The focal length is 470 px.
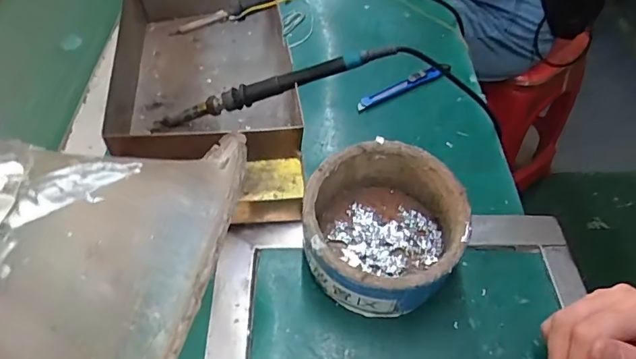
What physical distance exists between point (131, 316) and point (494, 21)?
0.896 meters

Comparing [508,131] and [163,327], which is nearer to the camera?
[163,327]

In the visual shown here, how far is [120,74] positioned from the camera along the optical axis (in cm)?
46.3

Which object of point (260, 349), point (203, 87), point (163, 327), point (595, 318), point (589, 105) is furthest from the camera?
point (589, 105)

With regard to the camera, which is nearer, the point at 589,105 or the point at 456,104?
the point at 456,104

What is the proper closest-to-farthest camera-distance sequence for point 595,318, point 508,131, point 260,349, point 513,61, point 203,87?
point 595,318 < point 260,349 < point 203,87 < point 513,61 < point 508,131

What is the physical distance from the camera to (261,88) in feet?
1.426

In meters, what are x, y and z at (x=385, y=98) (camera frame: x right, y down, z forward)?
(0.075, -0.089, 0.517)

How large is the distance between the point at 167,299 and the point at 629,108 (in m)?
1.769

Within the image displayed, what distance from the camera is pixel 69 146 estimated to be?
0.465m

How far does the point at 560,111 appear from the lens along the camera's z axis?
135.1 centimetres

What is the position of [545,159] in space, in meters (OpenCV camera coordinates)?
(0.657, -0.057, 1.349)

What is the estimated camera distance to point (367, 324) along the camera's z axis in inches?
14.09

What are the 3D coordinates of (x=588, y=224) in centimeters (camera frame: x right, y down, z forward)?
(78.6, 13.0, 135.6)

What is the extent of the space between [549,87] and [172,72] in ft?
2.946

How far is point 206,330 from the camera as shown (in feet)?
1.133

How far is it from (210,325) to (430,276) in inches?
6.48

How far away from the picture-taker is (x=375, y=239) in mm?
393

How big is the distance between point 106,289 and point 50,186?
0.189ft

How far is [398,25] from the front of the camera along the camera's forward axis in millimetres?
570

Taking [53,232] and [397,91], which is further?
[397,91]

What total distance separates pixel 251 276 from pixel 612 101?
1.544 meters

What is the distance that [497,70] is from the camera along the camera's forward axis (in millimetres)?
995
